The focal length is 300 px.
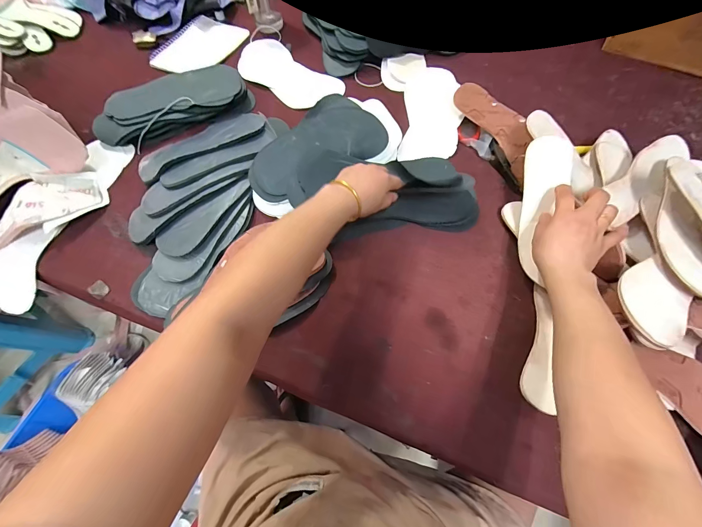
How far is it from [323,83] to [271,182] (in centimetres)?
32.6

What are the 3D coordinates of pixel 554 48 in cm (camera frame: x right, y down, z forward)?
(46.7, -49.2, 68.4)

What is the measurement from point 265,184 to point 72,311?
1.270 m

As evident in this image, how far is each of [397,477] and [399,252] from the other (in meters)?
0.348

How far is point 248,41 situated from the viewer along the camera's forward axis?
0.720 m

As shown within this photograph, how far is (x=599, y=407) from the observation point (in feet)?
0.793

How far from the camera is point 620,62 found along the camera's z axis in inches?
25.55

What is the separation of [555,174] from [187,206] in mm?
570

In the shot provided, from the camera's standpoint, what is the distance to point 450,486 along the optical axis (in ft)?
1.519

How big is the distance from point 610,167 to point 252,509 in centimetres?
73.7

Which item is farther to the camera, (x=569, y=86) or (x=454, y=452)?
(x=569, y=86)

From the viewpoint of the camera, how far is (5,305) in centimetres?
48.0

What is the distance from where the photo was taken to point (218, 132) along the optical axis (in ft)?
1.817

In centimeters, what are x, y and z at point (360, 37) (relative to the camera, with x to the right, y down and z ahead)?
(2.0, -47.0, 62.0)

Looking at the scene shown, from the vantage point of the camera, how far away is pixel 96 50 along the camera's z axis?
0.668 m

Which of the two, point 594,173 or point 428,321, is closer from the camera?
point 428,321

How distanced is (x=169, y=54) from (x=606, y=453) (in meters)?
0.977

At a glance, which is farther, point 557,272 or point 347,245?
point 347,245

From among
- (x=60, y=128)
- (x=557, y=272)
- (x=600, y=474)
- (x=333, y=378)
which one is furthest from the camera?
(x=60, y=128)

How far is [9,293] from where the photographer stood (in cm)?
48.0

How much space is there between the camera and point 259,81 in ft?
2.129

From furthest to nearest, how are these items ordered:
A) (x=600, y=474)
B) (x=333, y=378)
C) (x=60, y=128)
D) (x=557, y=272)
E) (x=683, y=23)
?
(x=683, y=23) → (x=60, y=128) → (x=333, y=378) → (x=557, y=272) → (x=600, y=474)

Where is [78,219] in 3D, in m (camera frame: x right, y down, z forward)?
(-0.466, -0.076, 0.510)
